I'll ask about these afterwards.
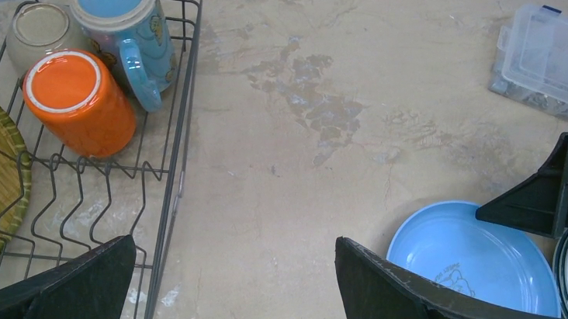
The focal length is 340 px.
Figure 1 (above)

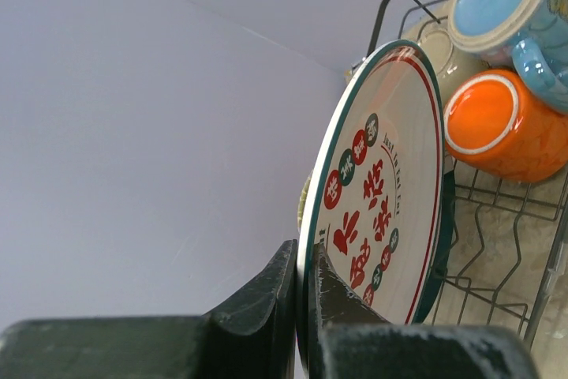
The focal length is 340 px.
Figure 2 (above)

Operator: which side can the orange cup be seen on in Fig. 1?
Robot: left
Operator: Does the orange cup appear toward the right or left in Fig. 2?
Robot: right
